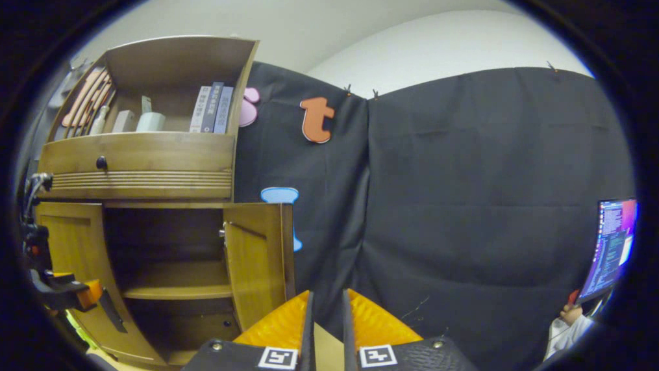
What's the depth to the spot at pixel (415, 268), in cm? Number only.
65.9
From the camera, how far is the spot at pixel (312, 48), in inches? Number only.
72.5
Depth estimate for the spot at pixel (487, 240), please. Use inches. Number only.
20.3
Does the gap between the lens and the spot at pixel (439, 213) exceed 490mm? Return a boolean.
true
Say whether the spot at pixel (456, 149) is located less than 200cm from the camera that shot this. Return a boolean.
true
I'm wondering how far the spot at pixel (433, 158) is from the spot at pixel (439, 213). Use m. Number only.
0.246
